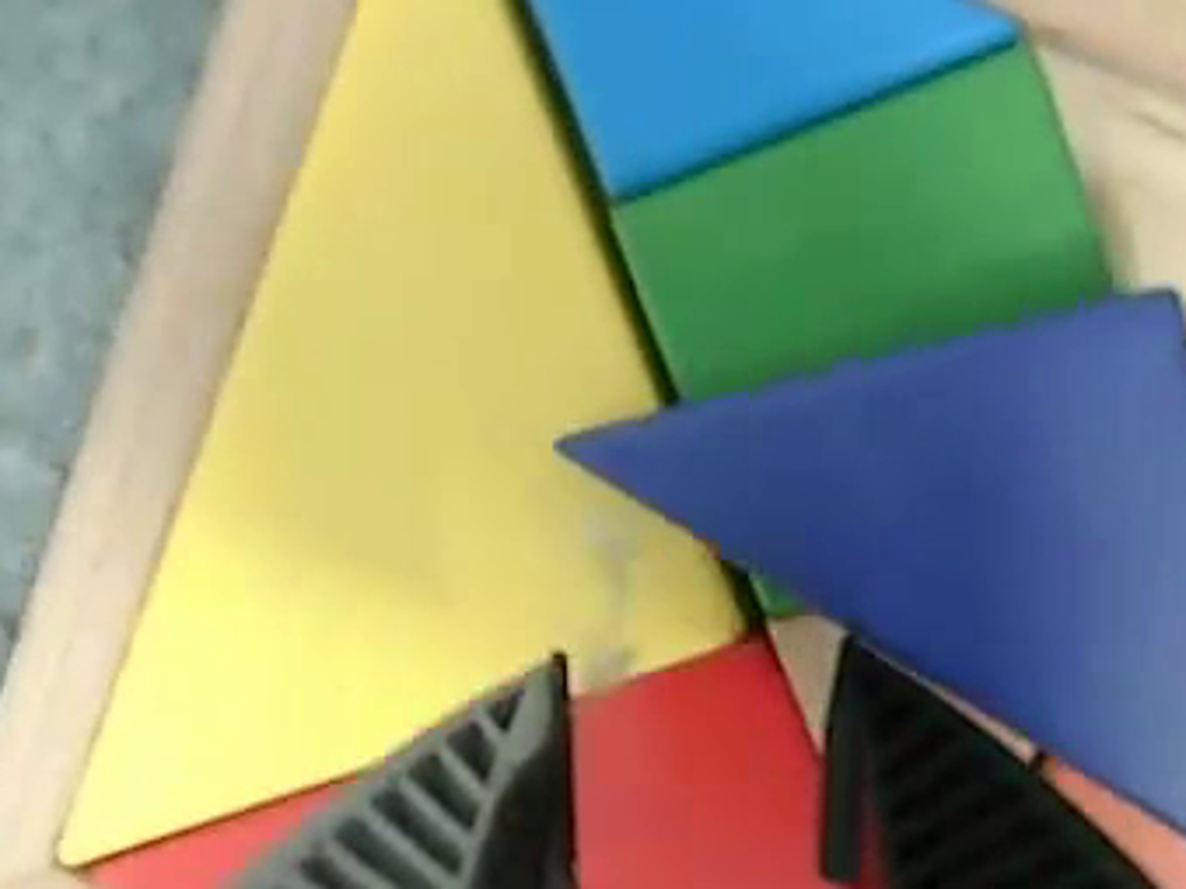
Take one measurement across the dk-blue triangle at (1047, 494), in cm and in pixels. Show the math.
Real size ≈ 3.6 cm
Endpoints: (931, 681), (1173, 295)
Size in the image = √((1173 − 931)² + (681 − 295)²) = 456 px
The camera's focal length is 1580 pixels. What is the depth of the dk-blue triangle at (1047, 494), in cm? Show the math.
Distance = focal length × real size / size in the image = 1580 × 3.6 / 456 = 12.5 cm
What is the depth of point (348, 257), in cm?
13.5
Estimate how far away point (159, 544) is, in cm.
14.2
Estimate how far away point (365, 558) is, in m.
0.140
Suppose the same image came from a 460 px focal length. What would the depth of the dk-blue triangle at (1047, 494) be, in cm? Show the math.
Distance = focal length × real size / size in the image = 460 × 3.6 / 456 = 3.6 cm
